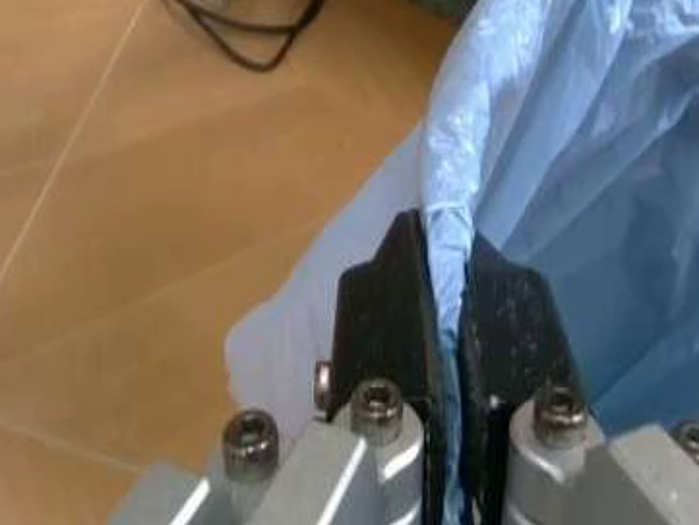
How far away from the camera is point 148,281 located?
0.54 meters

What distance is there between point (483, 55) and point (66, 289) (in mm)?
477

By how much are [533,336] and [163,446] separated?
0.43 m

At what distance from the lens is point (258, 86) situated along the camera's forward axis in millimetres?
684

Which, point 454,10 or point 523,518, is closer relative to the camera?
point 523,518

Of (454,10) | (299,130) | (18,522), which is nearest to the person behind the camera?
(18,522)

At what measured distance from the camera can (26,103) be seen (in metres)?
0.59

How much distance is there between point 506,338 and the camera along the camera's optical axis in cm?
9.1

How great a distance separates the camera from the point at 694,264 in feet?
0.64

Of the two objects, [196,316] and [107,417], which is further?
[196,316]

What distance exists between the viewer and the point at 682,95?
0.16 m

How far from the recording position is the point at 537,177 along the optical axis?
0.16 metres

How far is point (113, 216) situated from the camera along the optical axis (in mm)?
559

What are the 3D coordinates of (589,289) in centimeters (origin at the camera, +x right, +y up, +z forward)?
(8.1, -0.7, 20.6)

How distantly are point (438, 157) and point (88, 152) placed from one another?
0.54 metres

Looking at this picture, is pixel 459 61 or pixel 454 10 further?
pixel 454 10

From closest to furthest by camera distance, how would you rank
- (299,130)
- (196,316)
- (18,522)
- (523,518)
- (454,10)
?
(523,518) < (18,522) < (196,316) < (299,130) < (454,10)

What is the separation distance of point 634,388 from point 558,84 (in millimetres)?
119

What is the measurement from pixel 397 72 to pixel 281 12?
150 mm

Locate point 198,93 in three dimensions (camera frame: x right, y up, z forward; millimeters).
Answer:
(-156, 131, 654)

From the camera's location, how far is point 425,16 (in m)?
0.84

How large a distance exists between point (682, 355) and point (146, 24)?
0.61 meters

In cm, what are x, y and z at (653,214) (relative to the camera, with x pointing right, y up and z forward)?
(9.4, 1.1, 18.8)
